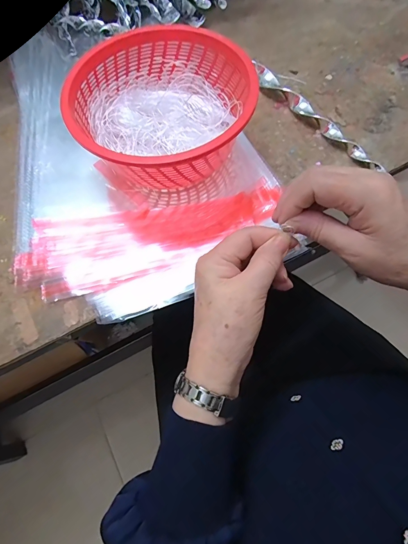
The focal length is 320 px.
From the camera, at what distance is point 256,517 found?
23.1 centimetres

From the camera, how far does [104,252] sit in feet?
1.05

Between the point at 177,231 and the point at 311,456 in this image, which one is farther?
the point at 177,231

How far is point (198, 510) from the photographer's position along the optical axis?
0.739 ft

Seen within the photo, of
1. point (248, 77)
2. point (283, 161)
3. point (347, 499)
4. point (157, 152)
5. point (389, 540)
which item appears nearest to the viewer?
point (389, 540)

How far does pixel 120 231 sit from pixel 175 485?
0.23 meters

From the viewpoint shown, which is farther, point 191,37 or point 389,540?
point 191,37

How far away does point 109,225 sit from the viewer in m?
0.33

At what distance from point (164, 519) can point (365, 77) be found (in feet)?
1.73

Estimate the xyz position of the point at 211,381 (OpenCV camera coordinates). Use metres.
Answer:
(0.006, 0.078, 0.225)

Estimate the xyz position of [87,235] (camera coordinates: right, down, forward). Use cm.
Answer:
(-11.9, -3.7, 32.6)

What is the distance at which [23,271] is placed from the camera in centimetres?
31.7

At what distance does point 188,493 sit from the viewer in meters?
0.23

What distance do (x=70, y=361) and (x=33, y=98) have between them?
0.65m

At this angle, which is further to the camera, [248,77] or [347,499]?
[248,77]

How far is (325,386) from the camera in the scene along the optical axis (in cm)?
34.0

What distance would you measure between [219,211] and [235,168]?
0.07 m

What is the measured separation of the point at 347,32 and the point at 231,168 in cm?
30.1

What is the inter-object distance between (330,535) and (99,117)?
1.348ft

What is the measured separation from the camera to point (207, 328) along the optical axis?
8.88 inches

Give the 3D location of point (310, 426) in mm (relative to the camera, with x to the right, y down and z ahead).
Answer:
(95, 138, 286)

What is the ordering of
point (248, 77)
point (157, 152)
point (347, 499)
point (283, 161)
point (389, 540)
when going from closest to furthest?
point (389, 540) < point (347, 499) < point (248, 77) < point (157, 152) < point (283, 161)

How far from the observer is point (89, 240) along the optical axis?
0.32m
